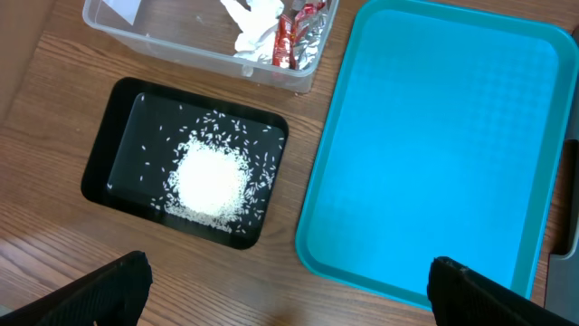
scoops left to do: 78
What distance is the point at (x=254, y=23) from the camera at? 16.1 inches
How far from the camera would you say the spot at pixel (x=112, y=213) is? 17.4 inches
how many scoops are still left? 78 scoops
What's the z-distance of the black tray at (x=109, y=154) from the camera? 17.4 inches
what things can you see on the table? a black tray with white grains, a blue tray, a clear plastic bin with items in it
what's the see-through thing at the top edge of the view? a clear plastic bin
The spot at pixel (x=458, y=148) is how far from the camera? 16.0 inches
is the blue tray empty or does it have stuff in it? empty
